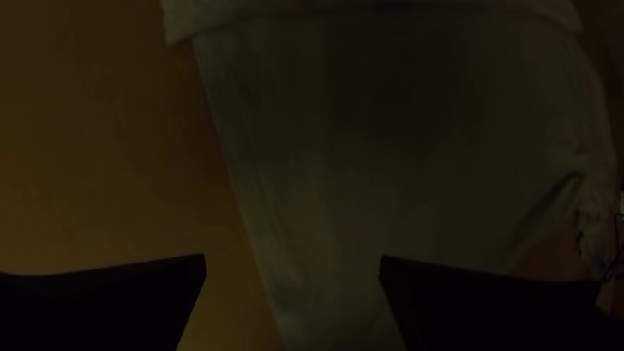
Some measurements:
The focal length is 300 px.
1. How far into the scene is the surface at (x=350, y=206), counting from the camera? Reply in plain English.
Around 20.4 centimeters.
2. Camera-to-surface at (x=141, y=190) range? Reply in plain English.
17.6 centimeters.
3. Guess how far the surface at (x=260, y=153) is from the lens. Reply in plain English.
Roughly 19.6 centimeters from the viewpoint.
4. Please report the distance between the lens and the surface at (x=334, y=299). Reply in plain English.
About 19.3 centimeters from the camera.
5. What's the distance from my viewpoint to the surface at (x=207, y=190)? Reply in plain English.
18.5 centimeters.
